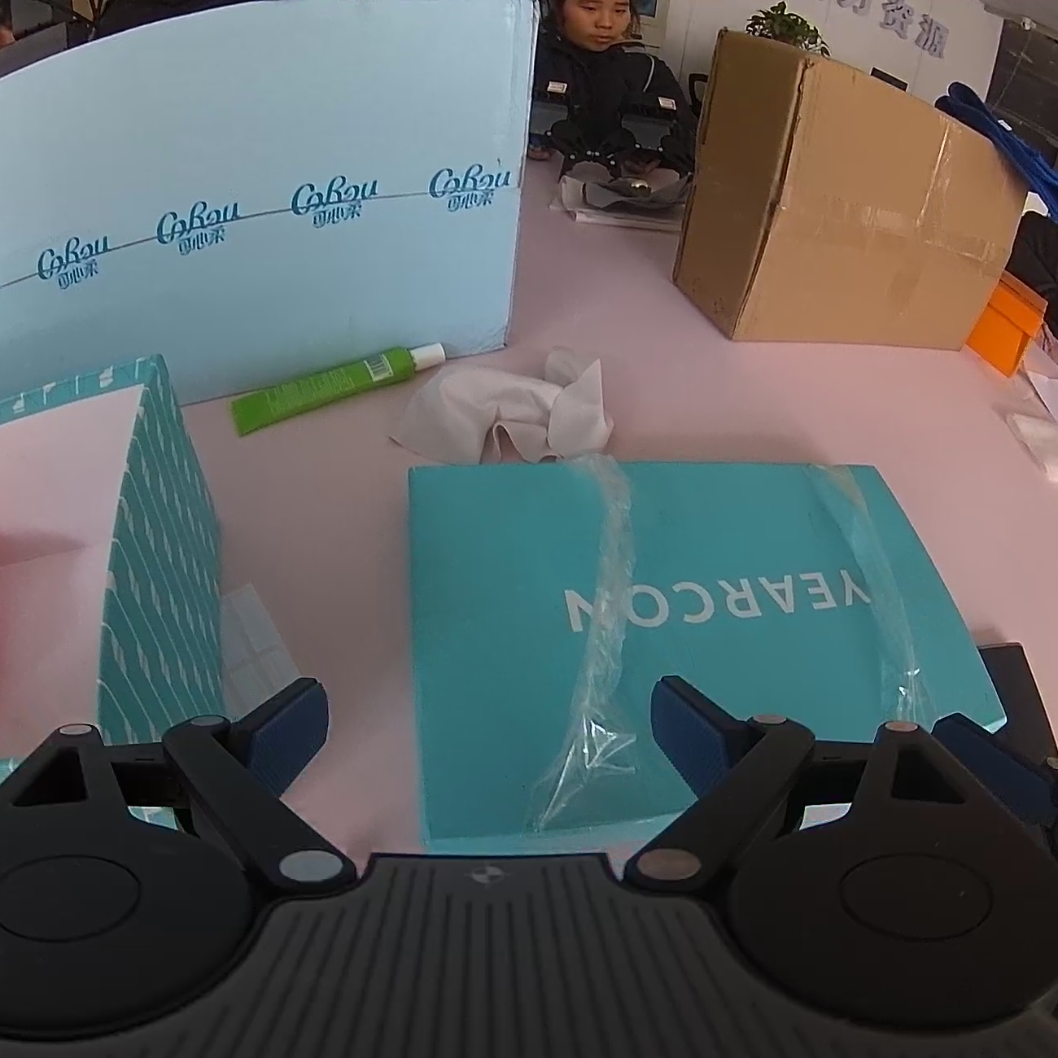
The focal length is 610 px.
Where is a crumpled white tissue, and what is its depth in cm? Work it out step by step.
Location: (515, 408)
Edge pixels: (391, 429), (603, 397)
Size in pixels = √((603 − 391)² + (429 − 397)²) = 214 px
True size ≈ 13.5 cm
Distance from the camera = focal length × true size ÷ size in pixels = 610 × 13.5 ÷ 214 = 38.5 cm
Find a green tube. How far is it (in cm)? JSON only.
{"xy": [336, 387], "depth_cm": 39.5}
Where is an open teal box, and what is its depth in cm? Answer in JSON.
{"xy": [157, 554], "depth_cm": 20.8}
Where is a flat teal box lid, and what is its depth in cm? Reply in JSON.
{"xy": [686, 619], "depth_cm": 26.7}
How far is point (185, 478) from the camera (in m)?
0.265
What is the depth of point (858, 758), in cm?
8.1
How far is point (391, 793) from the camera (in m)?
0.240
